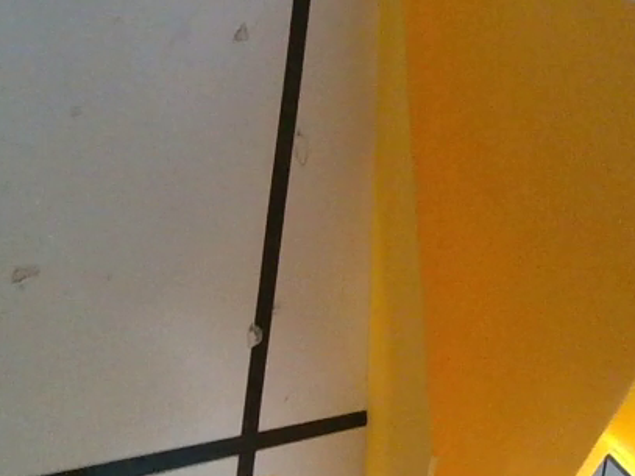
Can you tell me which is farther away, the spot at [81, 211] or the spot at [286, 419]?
the spot at [286, 419]

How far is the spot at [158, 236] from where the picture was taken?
99 mm

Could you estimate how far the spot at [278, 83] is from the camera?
112 mm

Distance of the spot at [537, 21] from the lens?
126 mm

